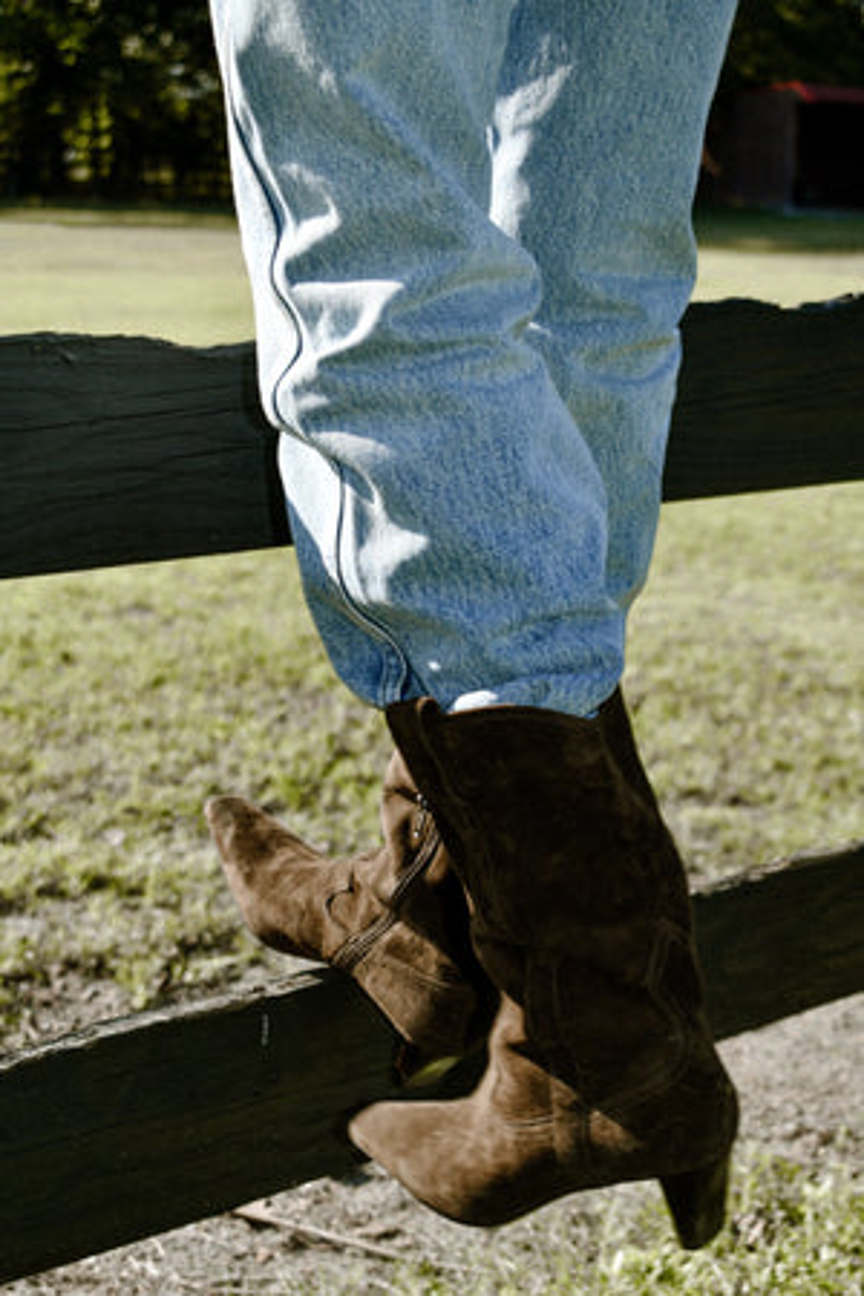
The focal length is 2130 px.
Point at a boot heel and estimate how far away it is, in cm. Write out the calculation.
Position in the image: (698, 1202)
Edges: (686, 1248), (724, 1153)
Apparent span = sqrt((724 - 686)**2 + (1248 - 1153)**2) = 102 px
Actual span ~ 6.4 cm
Distance from the camera = focal length * actual span / apparent span = 2130 * 6.4 / 102 = 133.6 cm
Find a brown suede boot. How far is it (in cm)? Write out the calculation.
Position in the image: (565, 977)
Edges: (531, 712), (588, 1185)
Apparent span = sqrt((588 - 531)**2 + (1185 - 712)**2) = 476 px
Actual span ~ 27.6 cm
Distance from the camera = focal length * actual span / apparent span = 2130 * 27.6 / 476 = 123.5 cm
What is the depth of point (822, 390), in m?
1.640
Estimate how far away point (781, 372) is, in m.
1.616
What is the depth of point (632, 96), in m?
1.275
